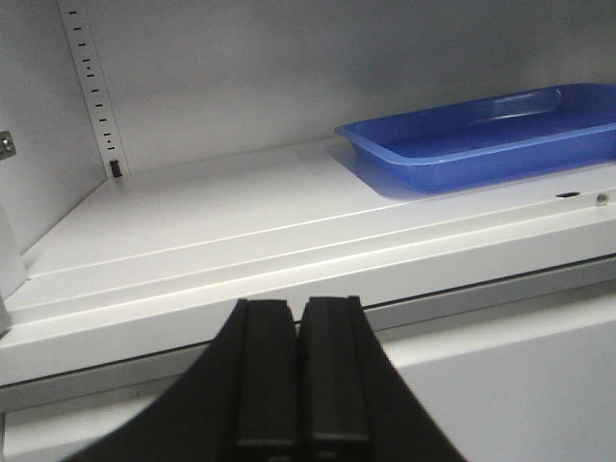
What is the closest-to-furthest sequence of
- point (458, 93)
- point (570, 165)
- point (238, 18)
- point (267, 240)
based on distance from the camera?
point (267, 240), point (570, 165), point (238, 18), point (458, 93)

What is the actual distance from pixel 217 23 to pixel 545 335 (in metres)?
0.54

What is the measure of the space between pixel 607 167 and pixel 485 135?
0.18m

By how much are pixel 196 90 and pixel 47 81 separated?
0.20m

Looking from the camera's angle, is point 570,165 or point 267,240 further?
point 570,165

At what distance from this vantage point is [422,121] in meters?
0.59

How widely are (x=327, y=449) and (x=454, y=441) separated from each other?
29.0 cm

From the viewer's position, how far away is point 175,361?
0.920 feet

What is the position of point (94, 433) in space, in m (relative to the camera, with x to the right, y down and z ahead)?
(-0.119, 0.132, 0.281)

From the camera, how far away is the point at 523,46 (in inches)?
28.34

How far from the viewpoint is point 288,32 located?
663mm

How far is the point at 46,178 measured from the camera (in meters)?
0.47

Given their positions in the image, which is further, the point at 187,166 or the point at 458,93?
the point at 458,93

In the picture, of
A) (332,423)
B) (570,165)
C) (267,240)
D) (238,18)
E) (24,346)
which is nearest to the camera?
(332,423)

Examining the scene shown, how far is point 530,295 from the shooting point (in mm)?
302

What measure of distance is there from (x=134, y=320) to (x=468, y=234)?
0.21 metres

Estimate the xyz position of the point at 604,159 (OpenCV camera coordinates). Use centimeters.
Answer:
(24.7, -4.0, 38.3)

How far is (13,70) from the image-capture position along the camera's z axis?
17.51 inches

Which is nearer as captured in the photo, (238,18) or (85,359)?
(85,359)

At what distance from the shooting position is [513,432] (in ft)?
1.05

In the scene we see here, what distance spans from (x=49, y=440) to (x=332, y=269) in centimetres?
19.4

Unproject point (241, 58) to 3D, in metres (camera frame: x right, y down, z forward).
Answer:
(-0.078, -0.210, 0.662)

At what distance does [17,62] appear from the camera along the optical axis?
0.46 m
